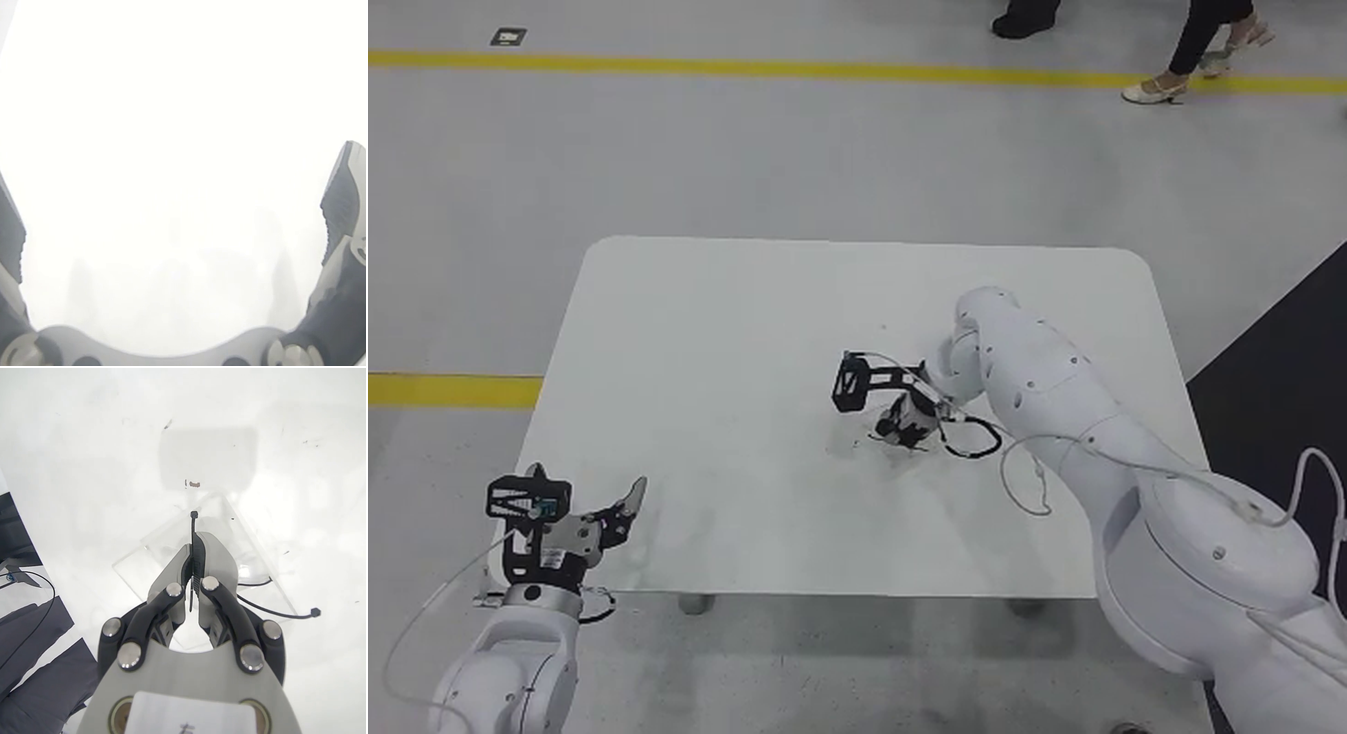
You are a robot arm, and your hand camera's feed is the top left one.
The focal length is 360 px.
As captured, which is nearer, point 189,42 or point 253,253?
point 253,253

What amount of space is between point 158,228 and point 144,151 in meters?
0.056

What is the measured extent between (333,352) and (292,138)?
189mm

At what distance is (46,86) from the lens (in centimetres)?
28.2

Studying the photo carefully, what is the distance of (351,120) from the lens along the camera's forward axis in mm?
245

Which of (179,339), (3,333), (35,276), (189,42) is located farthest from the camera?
(189,42)

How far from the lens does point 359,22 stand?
0.930ft

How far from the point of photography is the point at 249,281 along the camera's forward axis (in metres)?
0.207

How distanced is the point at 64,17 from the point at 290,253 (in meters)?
0.283

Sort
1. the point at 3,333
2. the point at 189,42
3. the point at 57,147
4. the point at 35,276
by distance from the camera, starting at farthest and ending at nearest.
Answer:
the point at 189,42 → the point at 57,147 → the point at 35,276 → the point at 3,333

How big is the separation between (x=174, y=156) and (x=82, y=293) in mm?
102

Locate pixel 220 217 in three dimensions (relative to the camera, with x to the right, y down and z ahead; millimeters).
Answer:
(23, 21, 224)

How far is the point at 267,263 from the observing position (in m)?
0.210

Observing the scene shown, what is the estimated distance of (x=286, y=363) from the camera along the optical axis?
0.204 ft

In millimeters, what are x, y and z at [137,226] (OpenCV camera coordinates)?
(-28, 26, 226)

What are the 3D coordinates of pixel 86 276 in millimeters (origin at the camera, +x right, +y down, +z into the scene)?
(-56, 55, 215)

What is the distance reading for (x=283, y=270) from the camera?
0.682 ft

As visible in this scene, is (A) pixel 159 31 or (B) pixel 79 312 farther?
(A) pixel 159 31

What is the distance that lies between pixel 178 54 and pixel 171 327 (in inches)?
7.94

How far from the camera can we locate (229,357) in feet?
0.213

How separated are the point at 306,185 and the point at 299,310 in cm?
7.2

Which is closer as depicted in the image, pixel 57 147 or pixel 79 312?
pixel 79 312

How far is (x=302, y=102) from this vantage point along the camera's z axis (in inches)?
10.05
